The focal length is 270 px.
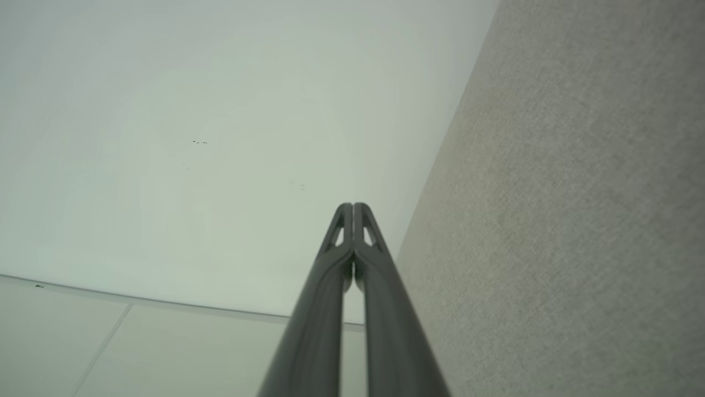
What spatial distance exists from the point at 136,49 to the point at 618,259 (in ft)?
2.521

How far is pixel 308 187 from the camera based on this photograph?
69.9cm

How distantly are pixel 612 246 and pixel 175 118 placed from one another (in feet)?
2.443

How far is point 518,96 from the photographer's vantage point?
0.752 feet

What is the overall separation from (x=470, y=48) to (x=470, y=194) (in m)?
0.356

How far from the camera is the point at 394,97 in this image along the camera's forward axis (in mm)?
555

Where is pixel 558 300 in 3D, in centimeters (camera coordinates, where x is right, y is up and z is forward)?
(12.9, -6.5, 16.2)

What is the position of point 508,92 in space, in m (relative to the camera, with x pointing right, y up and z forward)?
(0.145, 0.095, 0.243)

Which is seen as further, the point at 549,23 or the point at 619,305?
the point at 549,23

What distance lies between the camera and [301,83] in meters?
0.547

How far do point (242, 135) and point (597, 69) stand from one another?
622 mm

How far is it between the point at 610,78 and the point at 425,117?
44.1 centimetres

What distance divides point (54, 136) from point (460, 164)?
34.05 inches

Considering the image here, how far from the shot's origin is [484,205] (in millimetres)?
255

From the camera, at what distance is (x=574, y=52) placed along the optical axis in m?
0.173

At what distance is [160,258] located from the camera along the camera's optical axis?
0.803 meters

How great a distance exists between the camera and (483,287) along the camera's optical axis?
236 mm

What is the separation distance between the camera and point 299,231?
797mm

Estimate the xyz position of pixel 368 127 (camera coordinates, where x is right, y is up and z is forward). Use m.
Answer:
(0.038, 0.150, 0.596)

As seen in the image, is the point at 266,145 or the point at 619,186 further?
the point at 266,145

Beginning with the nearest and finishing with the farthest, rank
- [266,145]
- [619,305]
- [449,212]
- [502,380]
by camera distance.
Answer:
[619,305], [502,380], [449,212], [266,145]

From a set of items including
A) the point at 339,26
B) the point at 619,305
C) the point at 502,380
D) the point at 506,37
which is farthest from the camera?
the point at 339,26

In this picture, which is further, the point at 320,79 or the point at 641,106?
the point at 320,79
